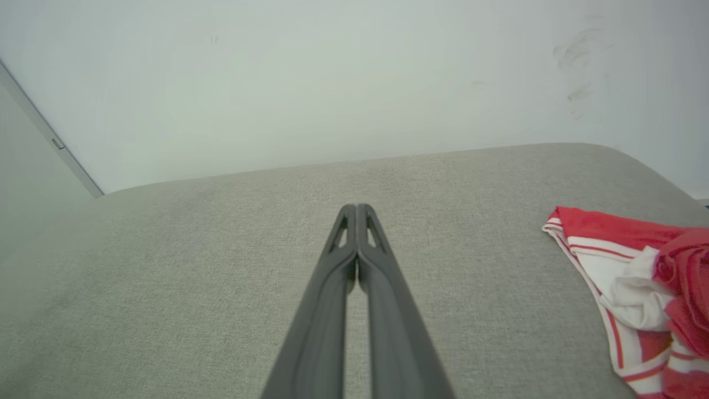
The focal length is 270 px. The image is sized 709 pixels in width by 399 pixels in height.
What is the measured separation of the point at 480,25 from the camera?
0.51m

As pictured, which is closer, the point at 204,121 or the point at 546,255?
the point at 546,255

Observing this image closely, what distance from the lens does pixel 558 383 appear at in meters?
0.17

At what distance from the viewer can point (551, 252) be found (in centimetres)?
25.6

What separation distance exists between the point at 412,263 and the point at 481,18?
0.50 metres

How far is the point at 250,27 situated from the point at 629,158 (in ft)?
2.38

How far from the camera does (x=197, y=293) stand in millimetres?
285

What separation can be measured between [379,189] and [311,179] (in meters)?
0.13

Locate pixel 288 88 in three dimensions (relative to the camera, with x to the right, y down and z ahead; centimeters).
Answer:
(-14.9, -24.5, 62.4)

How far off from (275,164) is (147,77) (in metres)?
0.38

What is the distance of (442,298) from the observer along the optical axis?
9.25 inches

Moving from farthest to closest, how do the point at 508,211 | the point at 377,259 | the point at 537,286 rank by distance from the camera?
1. the point at 508,211
2. the point at 537,286
3. the point at 377,259

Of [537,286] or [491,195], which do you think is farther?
[491,195]

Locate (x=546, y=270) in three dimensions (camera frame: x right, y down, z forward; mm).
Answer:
(177, 69, 241)

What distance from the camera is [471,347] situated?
20.1 cm

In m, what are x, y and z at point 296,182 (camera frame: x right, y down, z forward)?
(-0.098, -0.022, 0.468)

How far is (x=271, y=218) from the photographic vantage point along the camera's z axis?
37.7 cm

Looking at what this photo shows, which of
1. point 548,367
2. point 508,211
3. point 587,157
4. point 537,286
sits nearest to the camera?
point 548,367

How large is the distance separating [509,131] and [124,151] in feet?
3.50

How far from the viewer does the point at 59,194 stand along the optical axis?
2.641ft

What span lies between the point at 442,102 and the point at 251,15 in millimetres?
442

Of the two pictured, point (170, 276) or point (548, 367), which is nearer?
point (548, 367)

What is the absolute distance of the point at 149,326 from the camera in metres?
0.26
